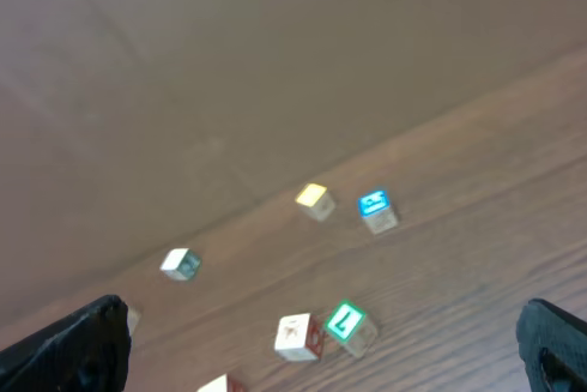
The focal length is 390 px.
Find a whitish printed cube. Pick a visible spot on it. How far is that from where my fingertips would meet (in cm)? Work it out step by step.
Where the fingertips would meet: at (332, 317), depth ≈ 9.5 cm
Whitish printed cube: at (301, 336), depth ≈ 33.4 cm
Ahead = object depth - fingertip depth = 33.4 - 9.5 = 23.9 cm
Right of the fingertips ≈ -2.7 cm
Down from the fingertips ≈ 10.4 cm
Total distance = √(ahead² + right² + down²) = √(23.9² + (-2.7)² + 10.4²) = 26.2 cm
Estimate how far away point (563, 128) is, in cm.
40.3
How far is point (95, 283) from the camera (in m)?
0.625
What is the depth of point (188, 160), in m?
0.519
